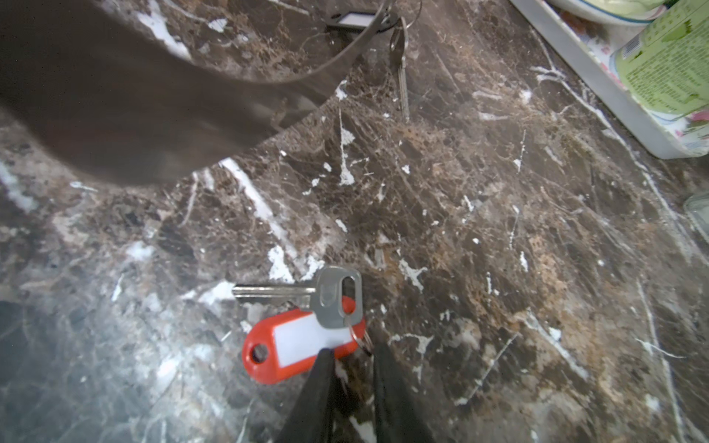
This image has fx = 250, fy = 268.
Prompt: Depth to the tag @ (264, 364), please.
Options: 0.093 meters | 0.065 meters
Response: 0.093 meters

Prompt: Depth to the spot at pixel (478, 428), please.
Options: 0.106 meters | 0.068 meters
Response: 0.106 meters

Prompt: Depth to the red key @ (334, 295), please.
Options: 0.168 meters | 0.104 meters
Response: 0.104 meters

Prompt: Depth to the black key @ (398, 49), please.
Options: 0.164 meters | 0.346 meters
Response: 0.164 meters

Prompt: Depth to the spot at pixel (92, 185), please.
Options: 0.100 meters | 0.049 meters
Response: 0.100 meters

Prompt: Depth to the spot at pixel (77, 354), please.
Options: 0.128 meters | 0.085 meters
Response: 0.085 meters

